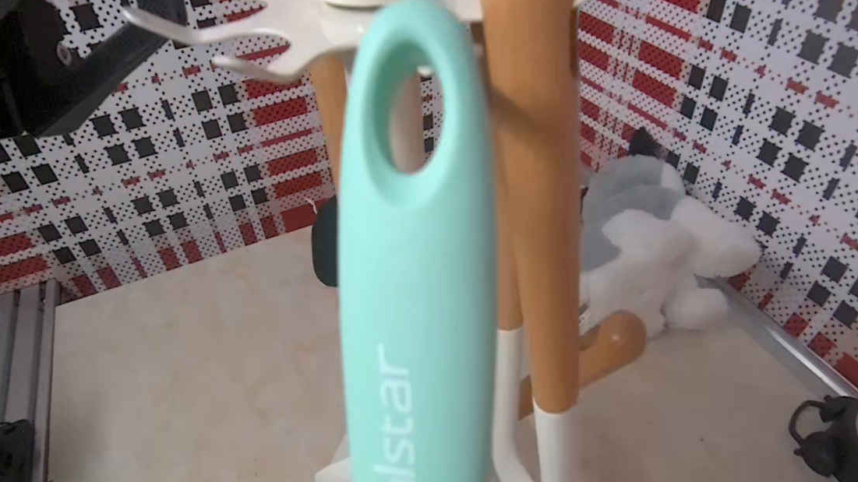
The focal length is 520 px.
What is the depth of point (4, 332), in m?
0.625
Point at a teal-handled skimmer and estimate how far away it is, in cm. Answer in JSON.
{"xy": [418, 276], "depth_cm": 6.8}
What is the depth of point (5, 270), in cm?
65.9
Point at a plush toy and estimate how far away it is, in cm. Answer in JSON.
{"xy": [656, 240], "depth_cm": 49.3}
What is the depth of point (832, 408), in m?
0.487
